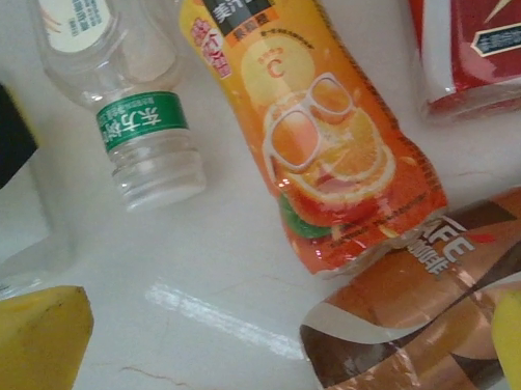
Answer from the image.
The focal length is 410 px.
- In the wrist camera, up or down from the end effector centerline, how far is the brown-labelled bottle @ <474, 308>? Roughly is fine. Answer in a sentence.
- Aligning the fingers with the brown-labelled bottle @ <474, 308>, as seen in the wrist camera, takes a vertical move of 0.03 m down.
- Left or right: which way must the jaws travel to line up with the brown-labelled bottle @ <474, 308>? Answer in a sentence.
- To line up with the brown-labelled bottle @ <474, 308>, the gripper must shift right.
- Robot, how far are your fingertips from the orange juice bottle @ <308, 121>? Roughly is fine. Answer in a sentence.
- The Euclidean distance from the gripper fingertips to the orange juice bottle @ <308, 121> is 0.07 m.
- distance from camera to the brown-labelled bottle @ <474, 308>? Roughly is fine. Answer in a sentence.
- The distance between the lens and the brown-labelled bottle @ <474, 308> is 0.13 m.
